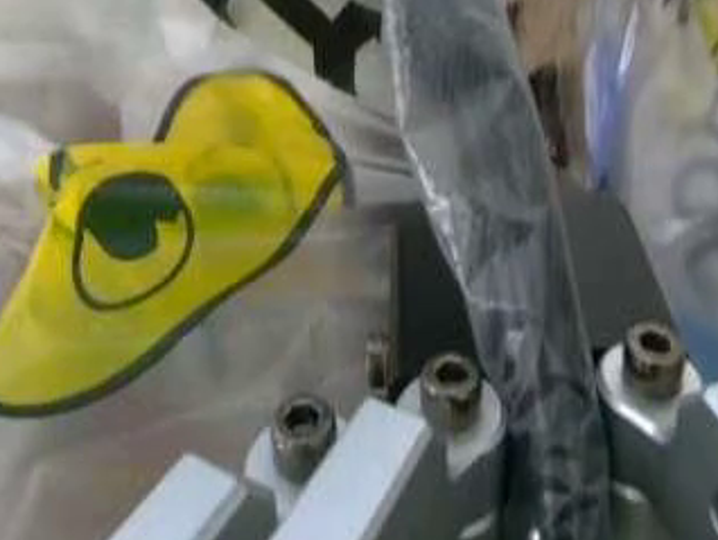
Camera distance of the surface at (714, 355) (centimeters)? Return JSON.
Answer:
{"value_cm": 33.8}
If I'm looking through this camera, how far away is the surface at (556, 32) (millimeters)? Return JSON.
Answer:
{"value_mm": 488}
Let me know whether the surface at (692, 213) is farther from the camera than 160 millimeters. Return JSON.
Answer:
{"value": true}
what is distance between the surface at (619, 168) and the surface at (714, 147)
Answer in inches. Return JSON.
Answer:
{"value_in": 2.2}
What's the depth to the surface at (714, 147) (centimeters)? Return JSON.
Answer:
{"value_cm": 33.2}
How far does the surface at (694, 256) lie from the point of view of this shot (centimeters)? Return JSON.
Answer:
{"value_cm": 33.7}
